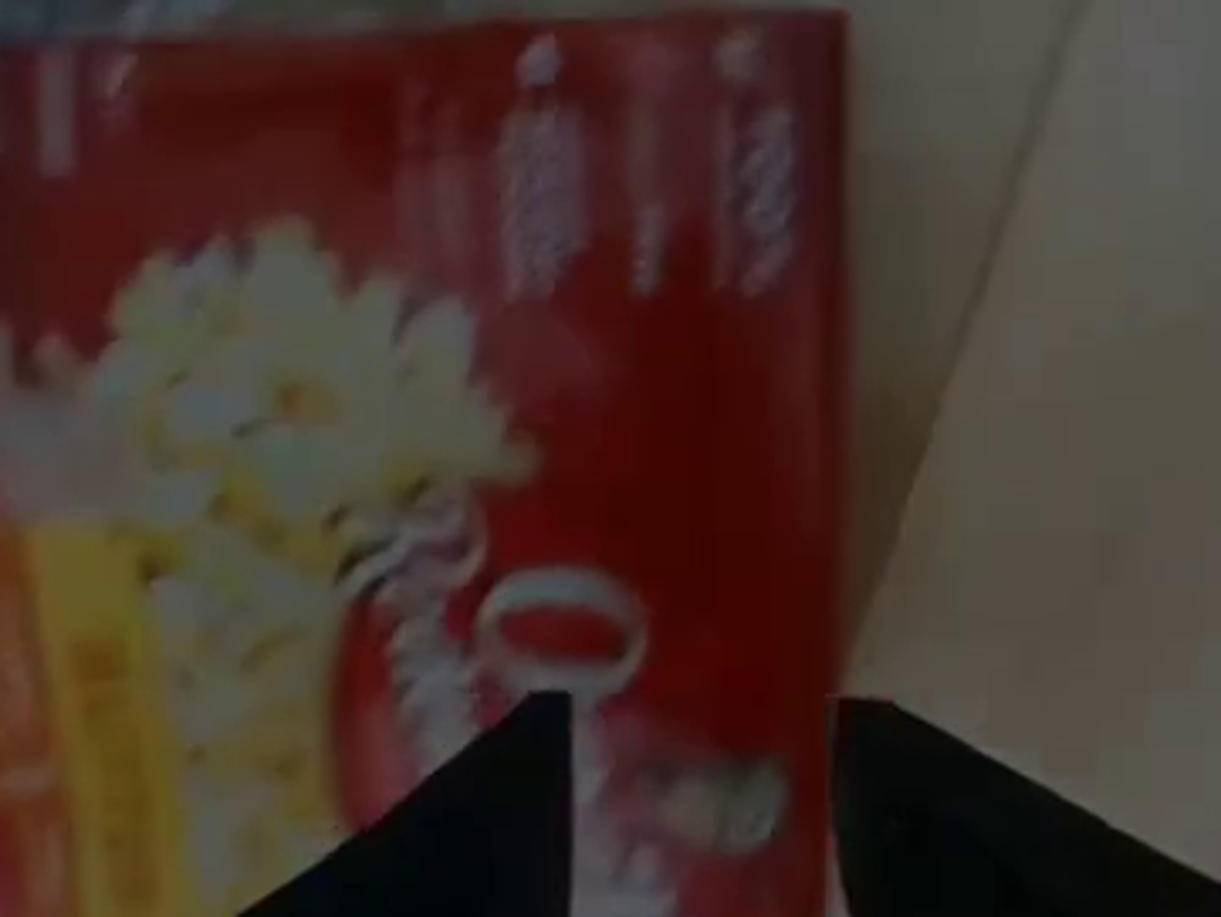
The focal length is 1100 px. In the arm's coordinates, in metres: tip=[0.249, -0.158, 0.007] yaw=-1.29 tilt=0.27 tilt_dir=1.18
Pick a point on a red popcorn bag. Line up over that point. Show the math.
Red popcorn bag: pixel (373, 302)
Going straight down, the gripper lands at: (727, 719)
Error right in the picture: about -0.036 m
Error up in the picture: about 0.044 m
Picture right, in the arm's axes = (cos(yaw), sin(yaw)) = (cos(-1.29), sin(-1.29)) = (0.277, -0.961)
Picture up, in the arm's axes = (-sin(yaw), cos(yaw)) = (0.961, 0.277)
Move = error right * picture right + error up * picture up = -0.036 * (0.277, -0.961) + 0.044 * (0.961, 0.277) = (0.032, 0.047) m
Target = tip + move = (0.249, -0.158) + (0.032, 0.047) = (0.281, -0.111) m
Length of the move = sqrt(0.032^2 + 0.047^2) = 0.057 m
Already lined up (within 0.02 m)? 0.057 >= 0.02, so no
